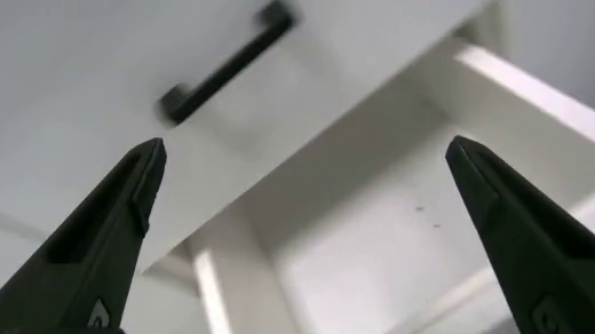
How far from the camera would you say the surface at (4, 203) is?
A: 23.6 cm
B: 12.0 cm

A

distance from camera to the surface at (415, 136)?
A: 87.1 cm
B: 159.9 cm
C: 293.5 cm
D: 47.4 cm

D

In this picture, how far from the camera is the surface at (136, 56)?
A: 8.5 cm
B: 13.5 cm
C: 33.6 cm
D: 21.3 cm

D

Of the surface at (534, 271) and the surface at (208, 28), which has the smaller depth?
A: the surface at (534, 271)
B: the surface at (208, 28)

A

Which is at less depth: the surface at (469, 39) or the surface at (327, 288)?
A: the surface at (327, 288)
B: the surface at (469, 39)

B

